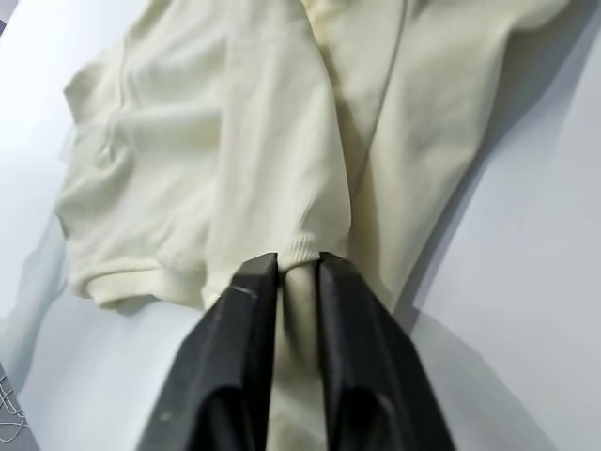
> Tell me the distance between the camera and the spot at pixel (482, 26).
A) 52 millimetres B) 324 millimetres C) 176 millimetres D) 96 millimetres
D)
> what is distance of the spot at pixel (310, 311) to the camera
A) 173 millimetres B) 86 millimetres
B)
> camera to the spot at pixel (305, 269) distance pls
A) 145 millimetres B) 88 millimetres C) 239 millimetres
B)
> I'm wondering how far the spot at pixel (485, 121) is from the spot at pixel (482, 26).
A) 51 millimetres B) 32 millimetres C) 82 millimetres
B)
